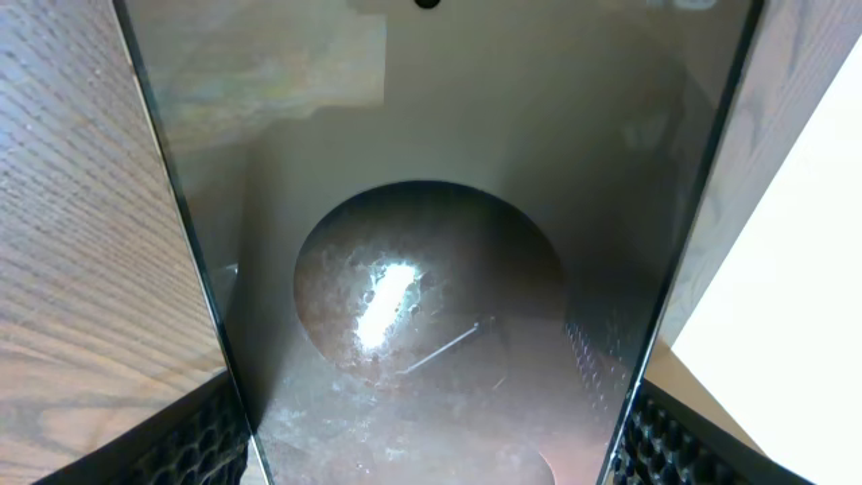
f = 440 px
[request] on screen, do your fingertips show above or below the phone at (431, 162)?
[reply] Below
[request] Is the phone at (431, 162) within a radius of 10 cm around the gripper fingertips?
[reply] Yes
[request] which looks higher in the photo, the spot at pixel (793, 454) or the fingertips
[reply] The fingertips
